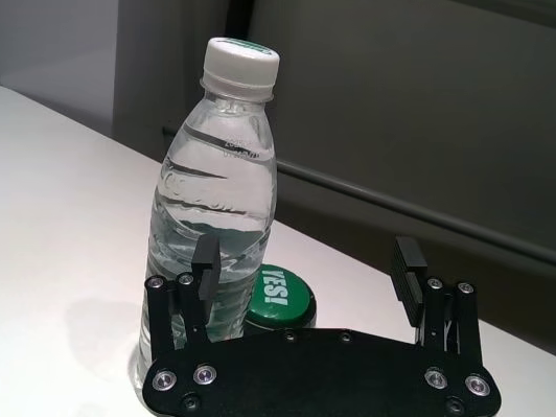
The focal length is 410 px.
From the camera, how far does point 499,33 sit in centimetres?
72.8

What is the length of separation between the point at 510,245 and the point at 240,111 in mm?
677

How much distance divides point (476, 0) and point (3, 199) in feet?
2.07

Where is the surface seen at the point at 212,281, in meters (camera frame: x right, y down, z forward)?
(-0.025, 0.028, 0.157)

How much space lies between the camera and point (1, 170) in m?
0.46

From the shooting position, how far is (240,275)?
199mm

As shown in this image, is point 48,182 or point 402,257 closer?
point 402,257

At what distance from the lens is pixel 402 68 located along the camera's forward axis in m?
0.81

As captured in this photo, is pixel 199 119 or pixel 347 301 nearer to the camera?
pixel 199 119

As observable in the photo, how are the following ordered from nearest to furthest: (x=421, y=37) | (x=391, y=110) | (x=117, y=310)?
(x=117, y=310)
(x=421, y=37)
(x=391, y=110)

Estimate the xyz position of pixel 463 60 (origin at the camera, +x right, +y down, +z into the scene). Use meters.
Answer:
(0.351, -0.281, 0.766)

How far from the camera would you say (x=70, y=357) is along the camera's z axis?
0.29m

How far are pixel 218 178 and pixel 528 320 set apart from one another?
102.7cm

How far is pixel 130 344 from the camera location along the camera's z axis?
30.8 centimetres

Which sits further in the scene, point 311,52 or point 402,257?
point 311,52

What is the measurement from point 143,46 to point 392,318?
1.732 feet

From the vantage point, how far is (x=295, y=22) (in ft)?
2.76

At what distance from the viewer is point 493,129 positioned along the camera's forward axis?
0.80 m

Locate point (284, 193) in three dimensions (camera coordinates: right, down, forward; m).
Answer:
(0.017, -0.037, 1.037)

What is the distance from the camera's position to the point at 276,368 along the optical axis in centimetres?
10.6

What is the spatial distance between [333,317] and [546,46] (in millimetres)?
661

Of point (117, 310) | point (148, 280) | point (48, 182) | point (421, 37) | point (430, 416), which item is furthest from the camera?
point (421, 37)
